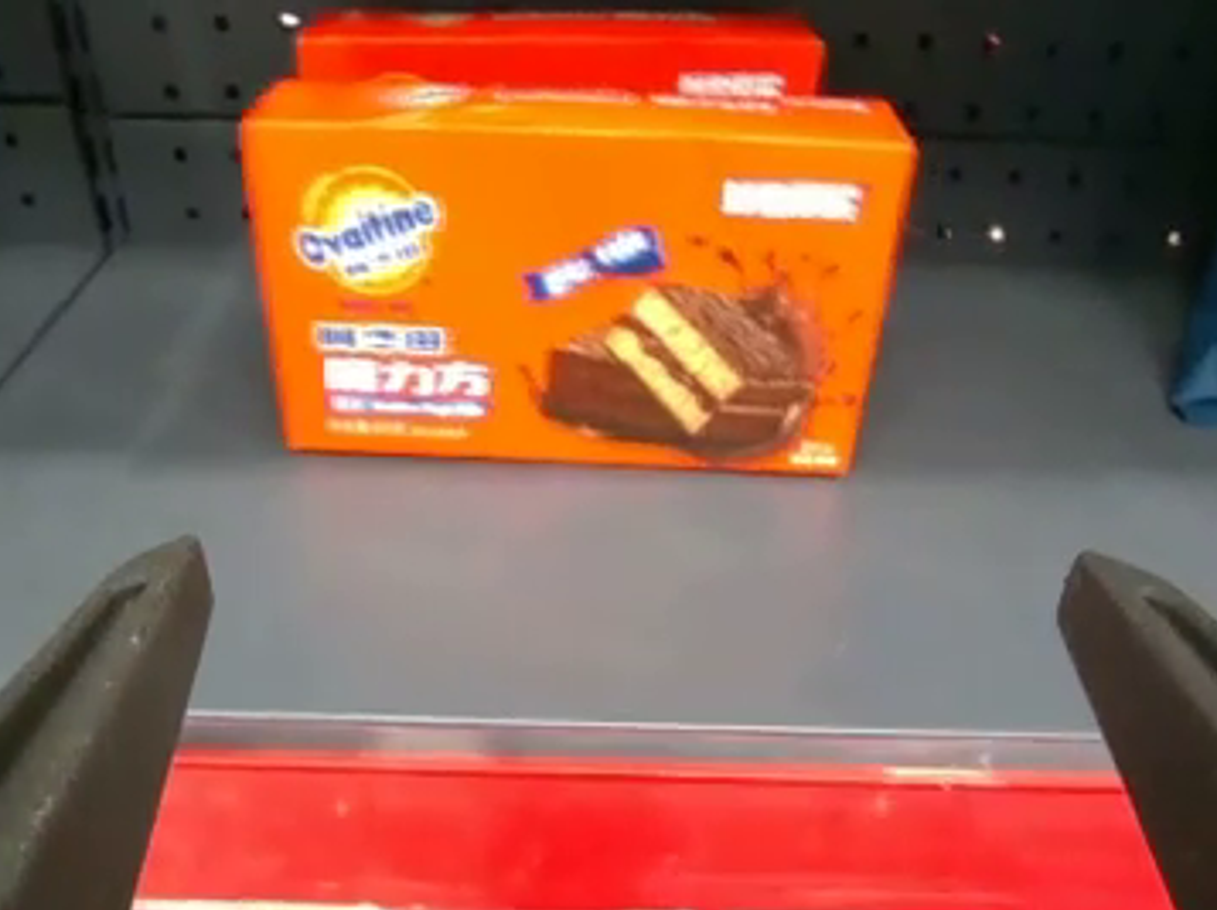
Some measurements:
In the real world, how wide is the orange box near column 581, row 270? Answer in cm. That'd be about 10.9 centimeters.
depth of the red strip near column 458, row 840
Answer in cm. 26.8 centimeters or so.
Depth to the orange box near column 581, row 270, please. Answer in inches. Around 13.1 inches.
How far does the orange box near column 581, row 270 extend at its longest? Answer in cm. Somewhere around 18.8 centimeters.
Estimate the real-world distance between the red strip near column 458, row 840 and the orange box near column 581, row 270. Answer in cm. Best guess: 17.2 centimeters.
